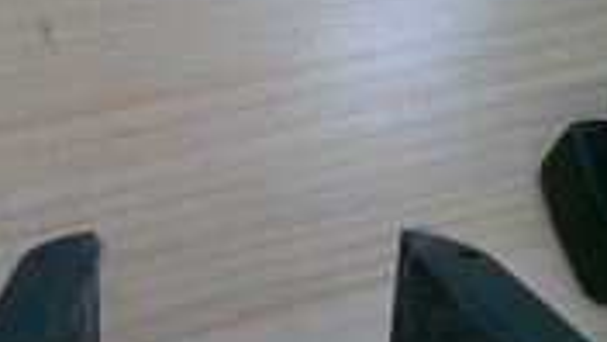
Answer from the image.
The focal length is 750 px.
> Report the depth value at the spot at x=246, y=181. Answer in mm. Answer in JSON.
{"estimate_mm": 193}
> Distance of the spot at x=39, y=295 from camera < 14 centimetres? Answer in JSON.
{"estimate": true}
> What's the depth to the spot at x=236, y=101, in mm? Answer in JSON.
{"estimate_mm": 214}
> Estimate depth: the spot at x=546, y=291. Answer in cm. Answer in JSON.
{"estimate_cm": 18.2}
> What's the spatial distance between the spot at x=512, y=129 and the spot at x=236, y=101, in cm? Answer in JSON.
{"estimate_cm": 7.6}
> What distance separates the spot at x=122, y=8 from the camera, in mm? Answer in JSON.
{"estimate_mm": 238}
